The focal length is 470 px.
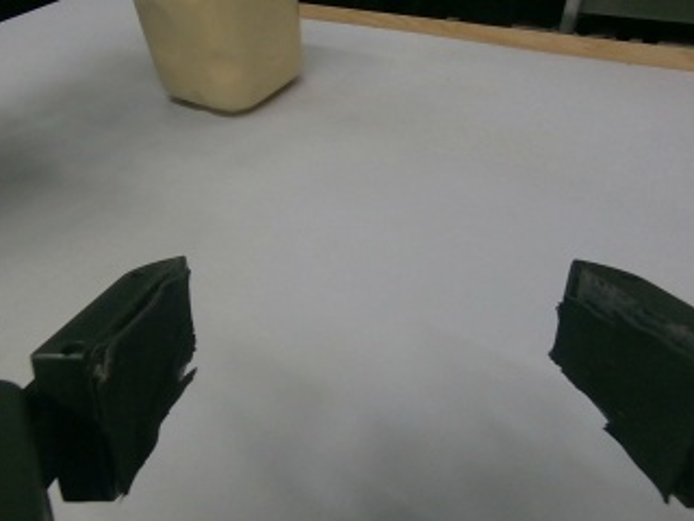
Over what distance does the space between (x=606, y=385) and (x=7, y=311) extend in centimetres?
22.3

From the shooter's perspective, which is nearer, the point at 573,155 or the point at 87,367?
the point at 87,367

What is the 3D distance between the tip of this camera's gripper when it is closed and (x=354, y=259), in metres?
0.097

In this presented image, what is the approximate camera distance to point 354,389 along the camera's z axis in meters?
0.164

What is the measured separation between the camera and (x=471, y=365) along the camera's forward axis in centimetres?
16.9

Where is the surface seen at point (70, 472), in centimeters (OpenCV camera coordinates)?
(-3.9, 3.0, 6.5)

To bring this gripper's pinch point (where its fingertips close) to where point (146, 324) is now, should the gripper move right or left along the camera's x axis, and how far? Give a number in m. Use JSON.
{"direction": "left", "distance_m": 0.036}

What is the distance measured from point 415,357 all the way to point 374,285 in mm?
38

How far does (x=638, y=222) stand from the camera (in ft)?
0.712

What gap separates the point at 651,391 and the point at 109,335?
0.081 metres

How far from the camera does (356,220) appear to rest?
0.748 ft

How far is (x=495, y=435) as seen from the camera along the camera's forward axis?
0.151 meters

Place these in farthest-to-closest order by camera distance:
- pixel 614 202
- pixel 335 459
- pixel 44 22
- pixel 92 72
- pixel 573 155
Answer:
pixel 44 22
pixel 92 72
pixel 573 155
pixel 614 202
pixel 335 459

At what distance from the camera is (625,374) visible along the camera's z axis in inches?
3.12

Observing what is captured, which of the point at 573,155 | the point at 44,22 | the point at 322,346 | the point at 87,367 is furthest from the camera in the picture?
the point at 44,22

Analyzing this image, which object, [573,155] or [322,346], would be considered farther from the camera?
[573,155]

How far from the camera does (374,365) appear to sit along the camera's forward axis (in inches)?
6.70

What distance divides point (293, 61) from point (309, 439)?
0.262 meters

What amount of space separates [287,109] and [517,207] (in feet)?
0.547

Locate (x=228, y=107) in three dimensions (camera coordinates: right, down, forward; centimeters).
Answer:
(-7.7, -9.9, 30.2)

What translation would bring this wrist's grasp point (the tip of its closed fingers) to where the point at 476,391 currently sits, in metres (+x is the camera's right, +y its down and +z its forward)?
(0.040, 0.038, 0.049)

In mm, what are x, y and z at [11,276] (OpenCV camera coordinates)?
(-156, 8, 212)

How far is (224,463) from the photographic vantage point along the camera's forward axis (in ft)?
0.483

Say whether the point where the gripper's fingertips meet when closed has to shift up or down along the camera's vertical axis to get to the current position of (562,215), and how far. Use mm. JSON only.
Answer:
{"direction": "up", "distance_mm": 27}

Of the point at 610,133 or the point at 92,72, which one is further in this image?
the point at 92,72

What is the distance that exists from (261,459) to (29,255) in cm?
16.1

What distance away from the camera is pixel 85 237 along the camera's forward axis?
0.229 meters
